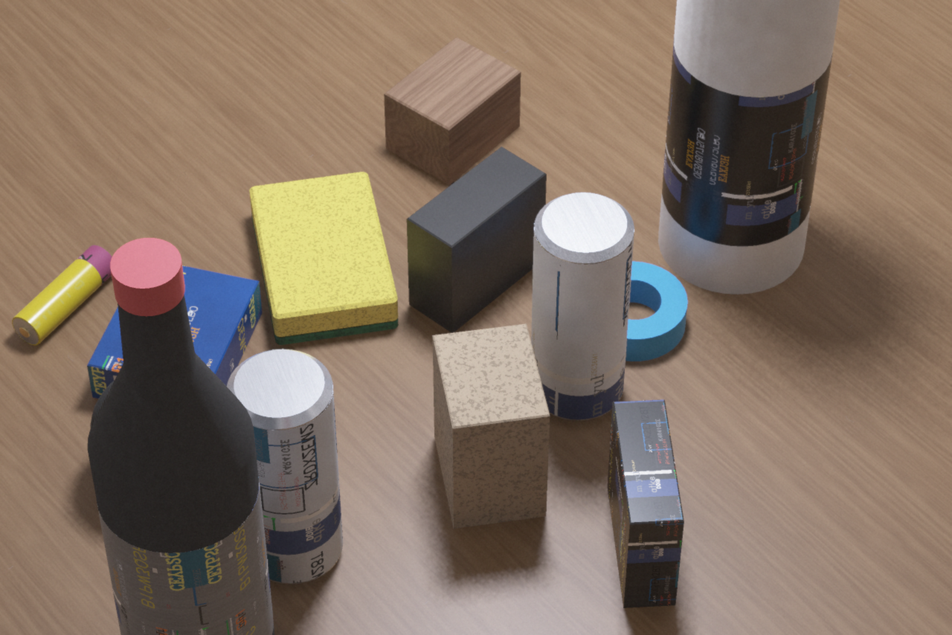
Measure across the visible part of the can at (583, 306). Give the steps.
Actual size ≈ 5.2 cm
Opposite edges: (531, 304), (628, 308)
Size in the image = √((628 − 531)² + (308 − 304)²) = 97 px
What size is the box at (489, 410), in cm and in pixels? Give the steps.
Actual size ≈ 10.6 cm
Opposite edges: (479, 329), (503, 521)
Size in the image = √((503 − 479)² + (521 − 329)²) = 193 px
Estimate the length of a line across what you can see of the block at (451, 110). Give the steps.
Actual size ≈ 8.8 cm
Opposite edges: (397, 155), (507, 64)
Size in the image = √((507 − 397)² + (155 − 64)²) = 143 px
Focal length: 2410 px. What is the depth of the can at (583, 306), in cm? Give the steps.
Depth = focal length × actual size ÷ size in the image = 2410 × 5.2 ÷ 97 = 129.2 cm
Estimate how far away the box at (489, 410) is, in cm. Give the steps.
Depth = focal length × actual size ÷ size in the image = 2410 × 10.6 ÷ 193 = 132.4 cm
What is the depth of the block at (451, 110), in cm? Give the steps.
Depth = focal length × actual size ÷ size in the image = 2410 × 8.8 ÷ 143 = 148.3 cm
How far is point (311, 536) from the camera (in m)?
1.247
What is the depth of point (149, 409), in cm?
105.8
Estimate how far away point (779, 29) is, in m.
1.275
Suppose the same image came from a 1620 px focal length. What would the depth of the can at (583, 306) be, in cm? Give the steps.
Depth = focal length × actual size ÷ size in the image = 1620 × 5.2 ÷ 97 = 86.8 cm
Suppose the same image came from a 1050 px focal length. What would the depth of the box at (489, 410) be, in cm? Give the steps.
Depth = focal length × actual size ÷ size in the image = 1050 × 10.6 ÷ 193 = 57.7 cm
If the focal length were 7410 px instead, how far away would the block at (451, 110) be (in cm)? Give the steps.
Depth = focal length × actual size ÷ size in the image = 7410 × 8.8 ÷ 143 = 456.0 cm
